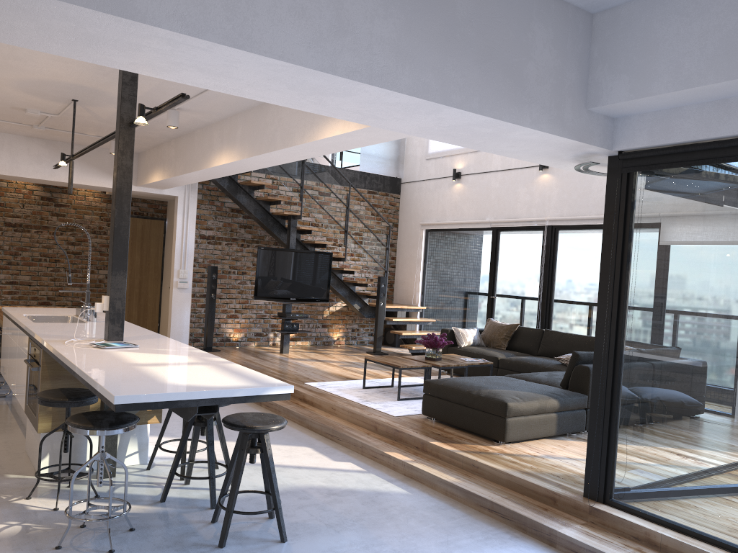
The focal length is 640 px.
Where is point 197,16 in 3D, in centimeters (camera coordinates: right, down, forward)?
(-60, -95, 223)

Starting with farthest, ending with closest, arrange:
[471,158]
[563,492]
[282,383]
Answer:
1. [471,158]
2. [563,492]
3. [282,383]

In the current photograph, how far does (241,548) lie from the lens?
10.9 feet

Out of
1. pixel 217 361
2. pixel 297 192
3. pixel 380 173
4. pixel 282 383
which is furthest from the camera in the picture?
pixel 380 173

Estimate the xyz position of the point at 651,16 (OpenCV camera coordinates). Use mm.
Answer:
(1412, -1349, 3197)

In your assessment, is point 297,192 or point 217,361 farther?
point 297,192

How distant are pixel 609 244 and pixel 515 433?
1829 mm

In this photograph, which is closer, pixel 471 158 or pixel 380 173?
pixel 471 158

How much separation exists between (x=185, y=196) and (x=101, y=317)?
12.1 feet

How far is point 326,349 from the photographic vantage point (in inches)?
396

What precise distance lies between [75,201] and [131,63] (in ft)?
26.7

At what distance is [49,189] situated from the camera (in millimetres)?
9672

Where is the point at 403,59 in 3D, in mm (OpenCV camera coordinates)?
(148, -981, 2759)

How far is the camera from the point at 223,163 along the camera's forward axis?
6224 millimetres

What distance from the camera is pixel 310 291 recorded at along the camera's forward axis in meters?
9.28

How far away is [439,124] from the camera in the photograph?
3293mm

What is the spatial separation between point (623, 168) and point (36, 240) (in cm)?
879

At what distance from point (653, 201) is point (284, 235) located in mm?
6579

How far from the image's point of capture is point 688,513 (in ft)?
11.1

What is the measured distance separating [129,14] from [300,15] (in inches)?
25.8

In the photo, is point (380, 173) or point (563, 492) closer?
point (563, 492)

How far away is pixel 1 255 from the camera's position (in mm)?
9362

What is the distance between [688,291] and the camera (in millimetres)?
3418
